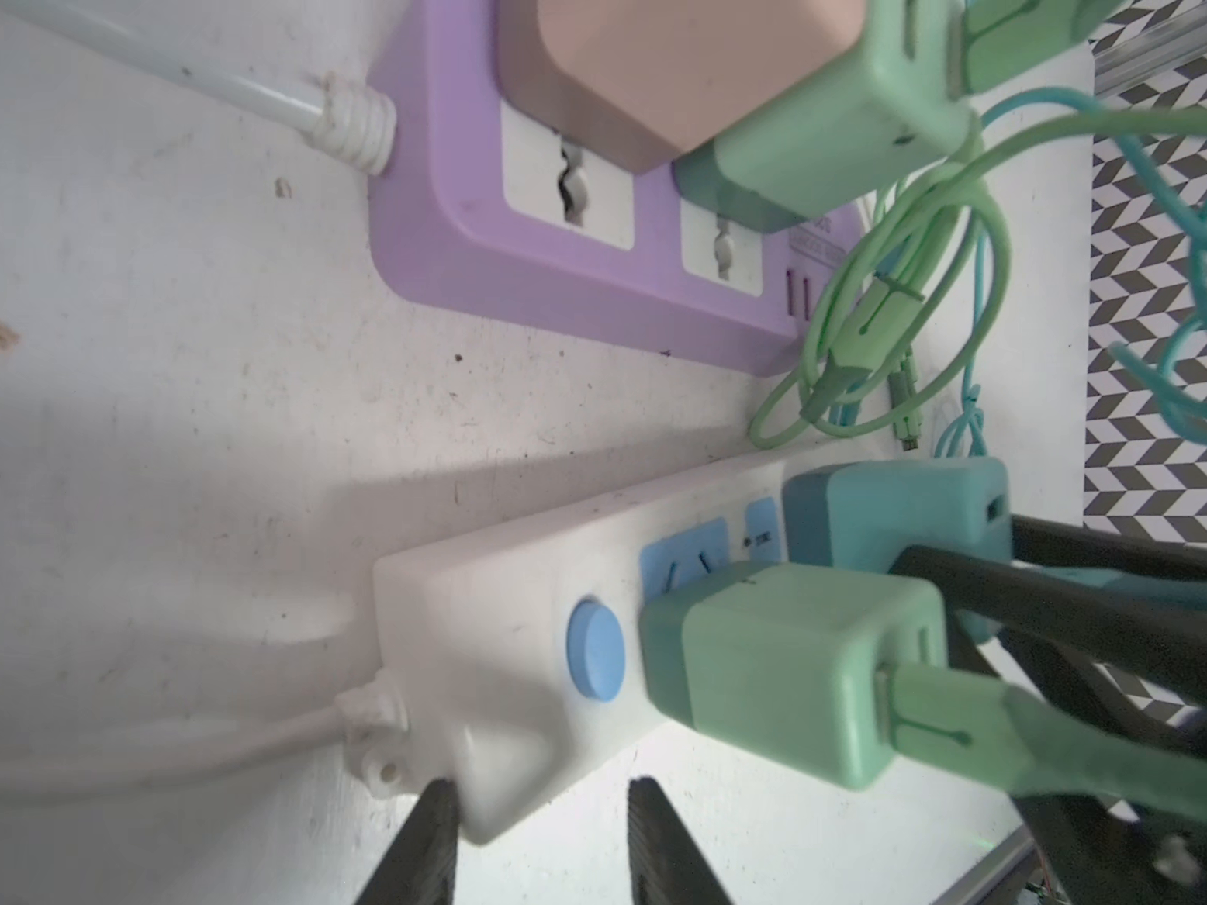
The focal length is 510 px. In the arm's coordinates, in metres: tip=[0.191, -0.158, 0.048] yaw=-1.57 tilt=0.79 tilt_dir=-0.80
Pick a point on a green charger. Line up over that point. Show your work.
Green charger: pixel (795, 668)
Spot straight below the gripper: (521, 806)
Error right in the picture ≈ 0.036 m
Error up in the picture ≈ 0.024 m
Picture right, in the arm's axes = (cos(yaw), sin(yaw)) = (cos(-1.57), sin(-1.57)) = (0.001, -1.000)
Picture up, in the arm's axes = (-sin(yaw), cos(yaw)) = (1.000, 0.001)
Move = error right * picture right + error up * picture up = 0.036 * (0.001, -1.000) + 0.024 * (1.000, 0.001) = (0.024, -0.036) m
New position = tip + move = (0.191, -0.158) + (0.024, -0.036) = (0.215, -0.194) m
Length of the move = sqrt(0.024^2 + (-0.036)^2) = 0.043 m
Already lined up (within 0.02 m)? 0.043 >= 0.02, so no
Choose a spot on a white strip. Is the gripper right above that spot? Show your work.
White strip: pixel (481, 614)
Spot straight below the gripper: (521, 806)
Error right in the picture ≈ -0.007 m
Error up in the picture ≈ 0.033 m
Picture right, in the arm's axes = (cos(yaw), sin(yaw)) = (cos(-1.57), sin(-1.57)) = (0.001, -1.000)
Picture up, in the arm's axes = (-sin(yaw), cos(yaw)) = (1.000, 0.001)
Move = error right * picture right + error up * picture up = -0.007 * (0.001, -1.000) + 0.033 * (1.000, 0.001) = (0.033, 0.007) m
New position = tip + move = (0.191, -0.158) + (0.033, 0.007) = (0.224, -0.151) m
Length of the move = sqrt(0.033^2 + 0.007^2) = 0.034 m
Lined up (within 0.02 m)? 0.034 >= 0.02, so no
